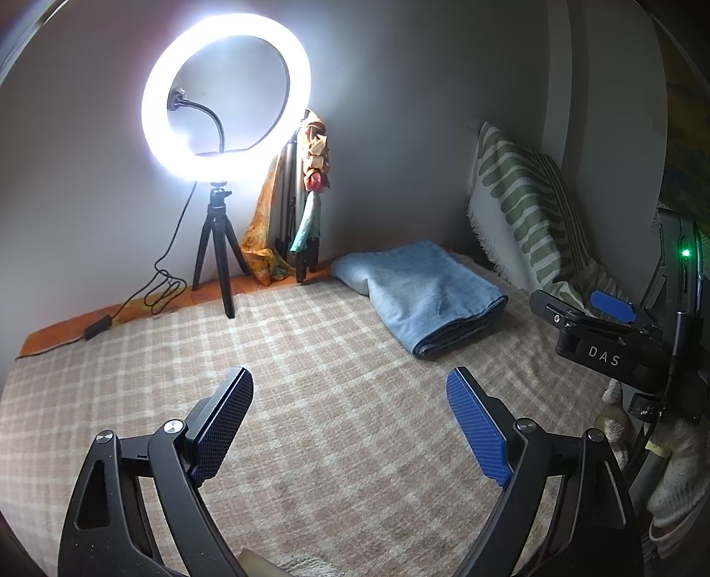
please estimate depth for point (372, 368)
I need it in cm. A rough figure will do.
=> 35 centimeters
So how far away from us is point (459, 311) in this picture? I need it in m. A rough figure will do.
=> 0.40 meters
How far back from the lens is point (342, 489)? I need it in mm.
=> 212 millimeters
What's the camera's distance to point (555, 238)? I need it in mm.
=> 553 millimeters
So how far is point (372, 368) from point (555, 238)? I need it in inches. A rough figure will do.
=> 23 inches
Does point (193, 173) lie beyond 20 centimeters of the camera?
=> yes
